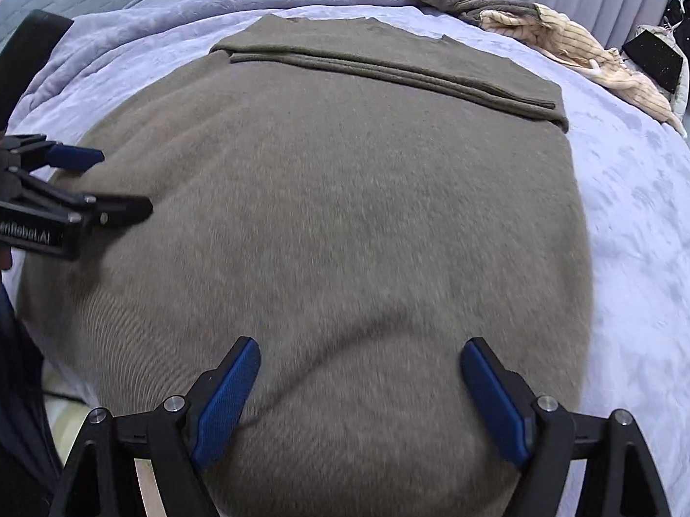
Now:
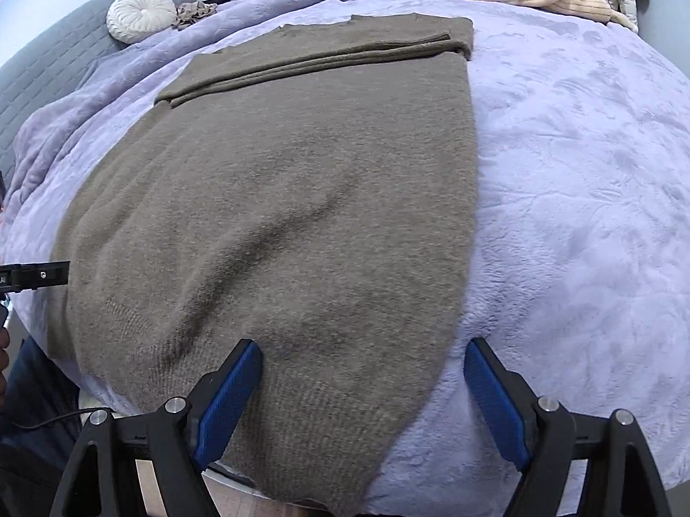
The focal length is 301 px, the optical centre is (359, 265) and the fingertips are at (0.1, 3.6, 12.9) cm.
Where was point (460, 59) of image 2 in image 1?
[564, 137]
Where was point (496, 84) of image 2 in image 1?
[592, 179]
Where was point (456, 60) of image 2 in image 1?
[562, 138]
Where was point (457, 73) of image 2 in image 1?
[566, 157]
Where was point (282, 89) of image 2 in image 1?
[380, 95]
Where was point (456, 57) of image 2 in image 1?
[561, 134]
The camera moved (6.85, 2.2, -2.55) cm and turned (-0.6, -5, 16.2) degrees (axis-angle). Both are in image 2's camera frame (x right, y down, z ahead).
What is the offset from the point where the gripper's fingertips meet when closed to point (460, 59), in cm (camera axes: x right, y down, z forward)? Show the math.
Same point in image 1: (564, 137)
Lens distortion: too large to triangulate
Depth by eye ≈ 20.9 cm
Right of the camera ≈ 9.0 cm
Down from the camera ≈ -18.2 cm
Offset = (right, down, depth) − fingertips = (9.0, -18.2, 20.9) − (0.1, 3.6, 12.9) = (8.9, -21.8, 8.0) cm
If I closed now, would that point be between the fingertips? no
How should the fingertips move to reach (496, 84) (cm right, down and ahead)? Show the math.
Same point in image 1: (592, 179)
Lens distortion: too large to triangulate
Depth by eye ≈ 19.5 cm
Right of the camera ≈ 11.3 cm
Down from the camera ≈ -14.9 cm
Offset = (right, down, depth) − fingertips = (11.3, -14.9, 19.5) − (0.1, 3.6, 12.9) = (11.2, -18.5, 6.6) cm
If I closed now, would that point be between the fingertips? no
